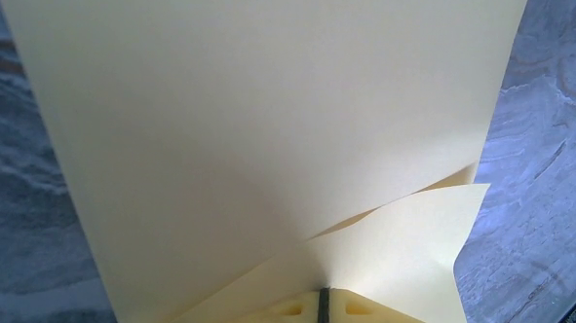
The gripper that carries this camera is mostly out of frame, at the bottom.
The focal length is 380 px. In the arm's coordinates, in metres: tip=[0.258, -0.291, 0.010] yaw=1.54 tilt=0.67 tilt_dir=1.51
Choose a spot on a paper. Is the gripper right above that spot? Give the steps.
Paper: pixel (245, 91)
Spot straight below the gripper: (317, 308)
Error right in the image ≈ -0.015 m
Error up in the image ≈ 0.058 m
Image right, in the arm's axes = (cos(yaw), sin(yaw)) = (cos(1.54), sin(1.54)) = (0.031, 1.000)
Image up, in the arm's axes = (-sin(yaw), cos(yaw)) = (-1.000, 0.031)
Move = error right × image right + error up × image up = -0.015 × (0.031, 1.000) + 0.058 × (-1.000, 0.031) = (-0.058, -0.013) m
Target = tip + move = (0.258, -0.291) + (-0.058, -0.013) = (0.200, -0.304) m
Distance to move = √((-0.058)² + (-0.013)²) = 0.059 m
Lined up (within 0.02 m)? 0.059 ≥ 0.02, so no
